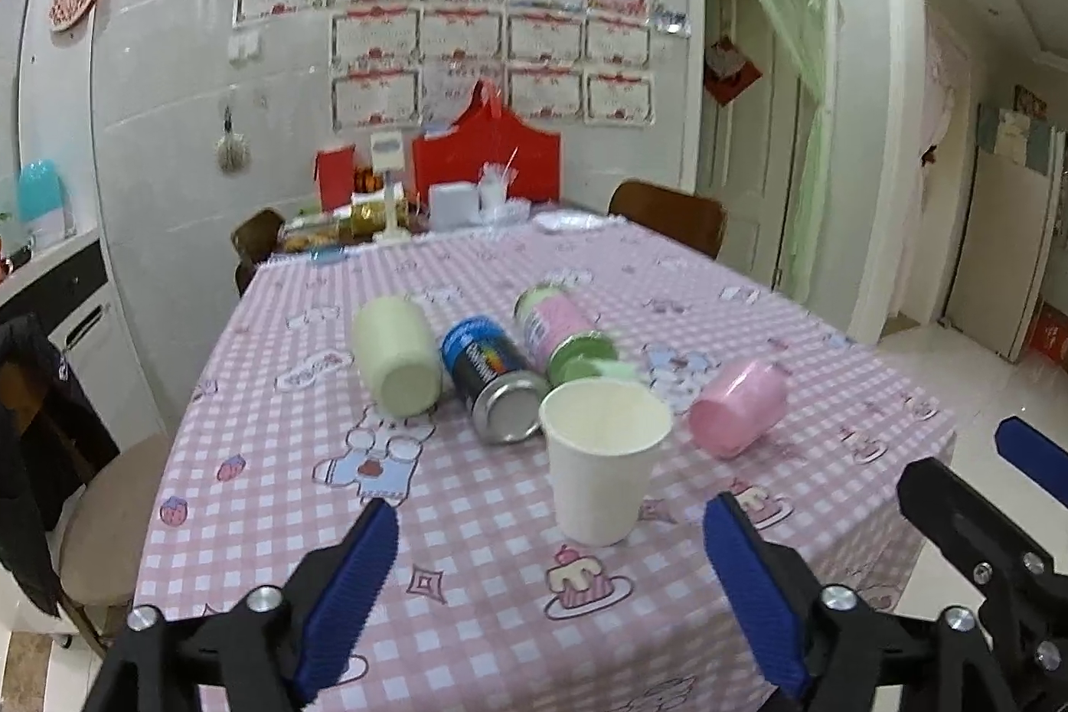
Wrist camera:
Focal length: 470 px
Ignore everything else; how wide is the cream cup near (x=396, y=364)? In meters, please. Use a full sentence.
To grasp the cream cup near (x=396, y=364), the gripper must open about 0.072 meters.
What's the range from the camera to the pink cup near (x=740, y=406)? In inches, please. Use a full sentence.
From where the picture was taken, the pink cup near (x=740, y=406) is about 13.0 inches away.
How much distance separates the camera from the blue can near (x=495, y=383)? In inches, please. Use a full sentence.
From the viewpoint of this photo, the blue can near (x=495, y=383) is 13.2 inches away.
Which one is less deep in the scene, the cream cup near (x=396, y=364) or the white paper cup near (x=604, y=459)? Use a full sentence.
Of the two, the cream cup near (x=396, y=364) and the white paper cup near (x=604, y=459), the one nearest the camera is the white paper cup.
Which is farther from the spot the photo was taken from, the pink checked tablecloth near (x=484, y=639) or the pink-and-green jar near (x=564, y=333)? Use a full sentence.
Between the pink checked tablecloth near (x=484, y=639) and the pink-and-green jar near (x=564, y=333), the more distant from the lens is the pink-and-green jar.
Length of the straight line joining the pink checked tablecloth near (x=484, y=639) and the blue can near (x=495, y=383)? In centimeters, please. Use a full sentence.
The pink checked tablecloth near (x=484, y=639) and the blue can near (x=495, y=383) sit about 17.7 centimeters from each other.
